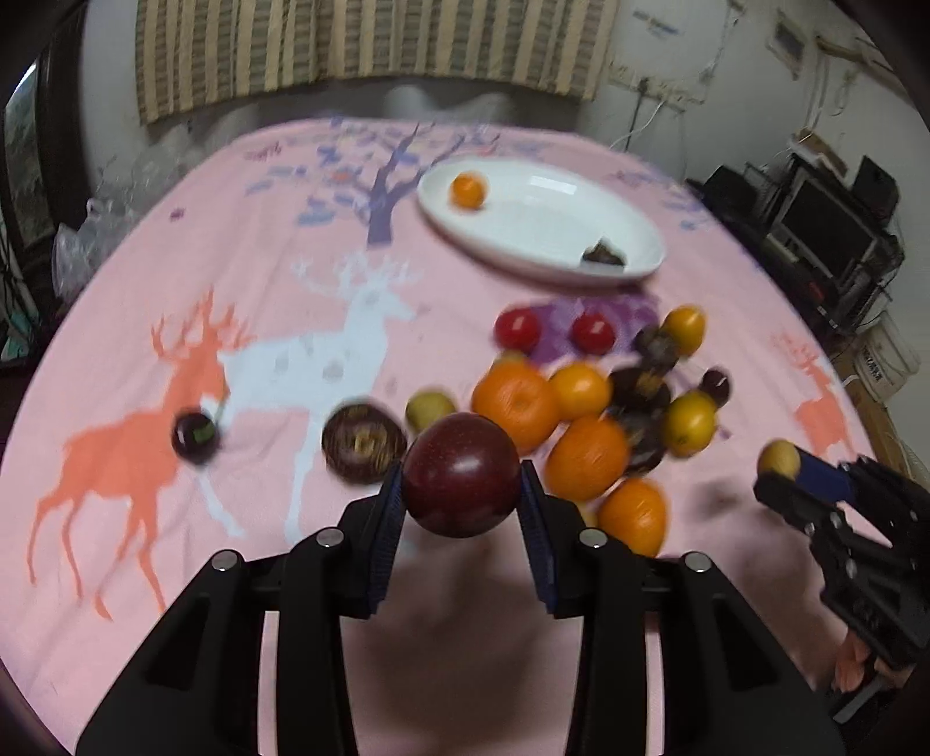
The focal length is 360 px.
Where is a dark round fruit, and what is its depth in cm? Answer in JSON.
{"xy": [460, 478], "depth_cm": 9.5}
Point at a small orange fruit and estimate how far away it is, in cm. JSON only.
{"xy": [589, 457], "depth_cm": 15.0}
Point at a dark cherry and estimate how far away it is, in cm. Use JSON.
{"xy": [195, 437], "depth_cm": 14.4}
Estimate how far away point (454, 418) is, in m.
0.11
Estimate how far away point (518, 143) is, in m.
0.53
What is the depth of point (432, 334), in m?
0.23
